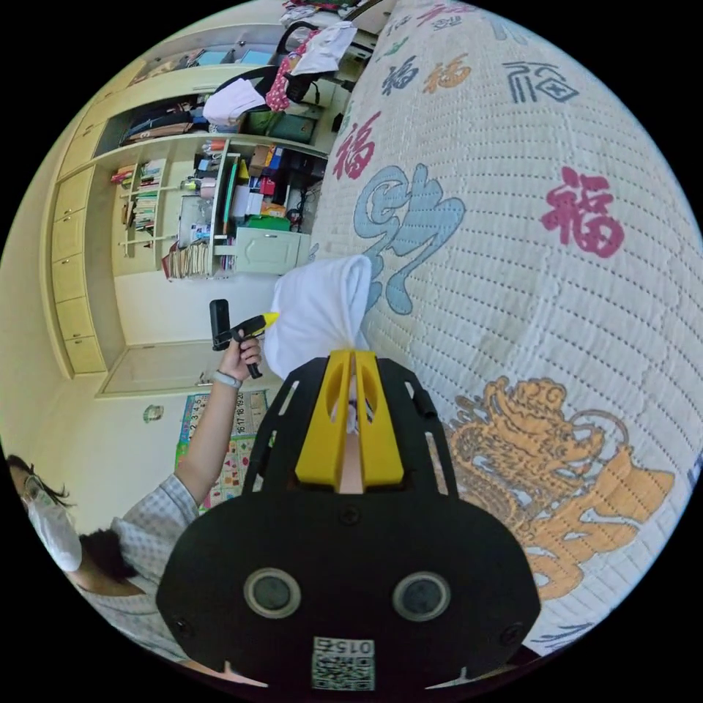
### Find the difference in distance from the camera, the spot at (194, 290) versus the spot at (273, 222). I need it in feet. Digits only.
0.9

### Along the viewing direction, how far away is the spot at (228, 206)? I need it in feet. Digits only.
4.9

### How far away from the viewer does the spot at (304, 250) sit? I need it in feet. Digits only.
6.7

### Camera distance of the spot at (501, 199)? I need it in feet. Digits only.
0.5

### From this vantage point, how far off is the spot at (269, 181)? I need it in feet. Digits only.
5.4

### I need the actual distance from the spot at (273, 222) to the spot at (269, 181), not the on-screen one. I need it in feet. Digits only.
1.7

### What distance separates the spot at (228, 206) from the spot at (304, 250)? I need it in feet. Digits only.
3.1

